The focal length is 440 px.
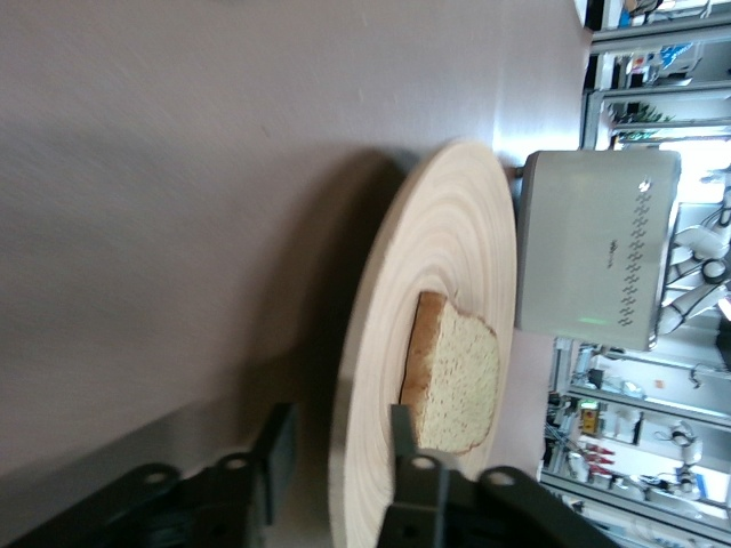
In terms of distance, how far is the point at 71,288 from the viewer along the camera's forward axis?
0.385 feet

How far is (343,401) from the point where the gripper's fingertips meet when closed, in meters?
0.02

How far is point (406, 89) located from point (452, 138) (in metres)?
0.10

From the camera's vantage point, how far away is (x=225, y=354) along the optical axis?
0.17 meters

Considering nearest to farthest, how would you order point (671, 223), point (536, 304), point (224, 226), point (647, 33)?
point (224, 226), point (671, 223), point (536, 304), point (647, 33)

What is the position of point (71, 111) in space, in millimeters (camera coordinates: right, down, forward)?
(-76, -43, 112)

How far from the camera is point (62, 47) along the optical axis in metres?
0.11

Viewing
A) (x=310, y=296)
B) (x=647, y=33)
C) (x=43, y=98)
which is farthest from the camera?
(x=647, y=33)

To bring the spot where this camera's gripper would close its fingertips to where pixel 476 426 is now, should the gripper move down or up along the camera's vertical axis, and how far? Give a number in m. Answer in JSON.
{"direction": "down", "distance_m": 0.063}

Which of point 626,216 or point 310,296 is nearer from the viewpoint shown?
point 310,296

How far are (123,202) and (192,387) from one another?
2.68 inches

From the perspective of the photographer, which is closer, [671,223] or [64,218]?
[64,218]

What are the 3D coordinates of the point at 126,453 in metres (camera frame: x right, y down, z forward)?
(-0.076, 0.055, 0.137)

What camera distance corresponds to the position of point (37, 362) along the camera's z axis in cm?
11.2

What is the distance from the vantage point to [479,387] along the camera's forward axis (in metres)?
0.37

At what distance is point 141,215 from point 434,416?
0.722 ft

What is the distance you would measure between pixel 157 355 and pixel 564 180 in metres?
0.49

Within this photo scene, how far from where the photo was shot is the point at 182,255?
146 millimetres

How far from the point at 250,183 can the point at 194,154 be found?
27 millimetres

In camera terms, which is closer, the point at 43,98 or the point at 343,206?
the point at 43,98

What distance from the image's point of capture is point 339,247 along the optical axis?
229 millimetres

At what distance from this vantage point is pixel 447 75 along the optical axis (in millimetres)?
328

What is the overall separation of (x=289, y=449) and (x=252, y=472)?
0.123 feet

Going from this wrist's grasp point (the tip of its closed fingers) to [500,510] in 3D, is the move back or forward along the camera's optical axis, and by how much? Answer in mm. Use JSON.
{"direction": "back", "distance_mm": 64}

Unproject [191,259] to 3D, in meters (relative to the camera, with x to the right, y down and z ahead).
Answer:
(-0.060, -0.007, 0.150)

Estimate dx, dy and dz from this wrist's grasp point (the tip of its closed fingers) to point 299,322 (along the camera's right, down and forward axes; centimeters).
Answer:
(-2.2, -4.2, 4.2)

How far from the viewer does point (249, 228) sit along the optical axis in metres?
0.17
